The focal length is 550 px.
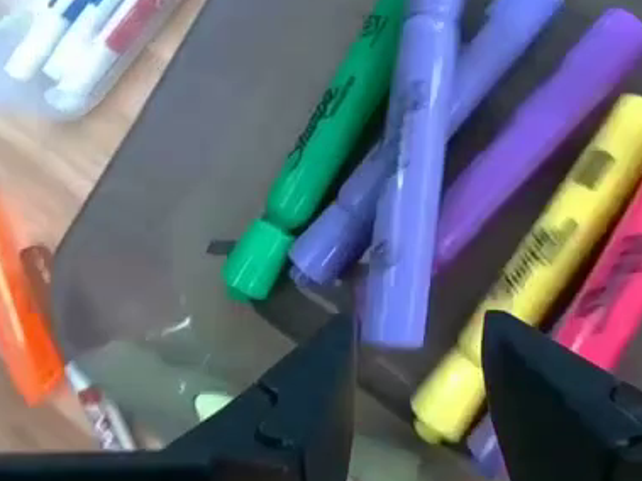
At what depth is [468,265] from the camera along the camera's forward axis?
180 millimetres

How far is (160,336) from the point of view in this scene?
0.21m

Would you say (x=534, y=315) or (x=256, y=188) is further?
(x=256, y=188)

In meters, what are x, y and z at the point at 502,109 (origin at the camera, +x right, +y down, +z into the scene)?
(0.060, -0.044, 0.177)

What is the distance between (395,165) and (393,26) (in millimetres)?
50

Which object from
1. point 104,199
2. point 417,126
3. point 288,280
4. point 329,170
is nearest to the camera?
point 417,126

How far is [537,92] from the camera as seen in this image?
0.16m

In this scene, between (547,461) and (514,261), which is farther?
(514,261)

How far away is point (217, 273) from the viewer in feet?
0.67

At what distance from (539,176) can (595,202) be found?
2.6cm

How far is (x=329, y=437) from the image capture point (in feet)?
0.24

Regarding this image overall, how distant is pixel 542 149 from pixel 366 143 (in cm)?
5.7

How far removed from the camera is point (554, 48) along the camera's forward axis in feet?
0.57

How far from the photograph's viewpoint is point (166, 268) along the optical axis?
0.691ft

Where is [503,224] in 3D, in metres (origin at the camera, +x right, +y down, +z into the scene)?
(0.061, -0.005, 0.177)

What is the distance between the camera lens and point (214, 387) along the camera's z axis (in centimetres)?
20.5

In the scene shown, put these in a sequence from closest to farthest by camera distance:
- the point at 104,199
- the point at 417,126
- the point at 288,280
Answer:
the point at 417,126 < the point at 288,280 < the point at 104,199

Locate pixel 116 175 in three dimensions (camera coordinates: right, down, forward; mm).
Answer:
(-77, -25, 217)

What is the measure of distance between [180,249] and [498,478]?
0.14 meters

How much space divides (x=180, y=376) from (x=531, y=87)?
0.16m

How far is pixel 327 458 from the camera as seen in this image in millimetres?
73

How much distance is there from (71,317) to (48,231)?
0.04 metres

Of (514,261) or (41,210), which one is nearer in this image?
(514,261)
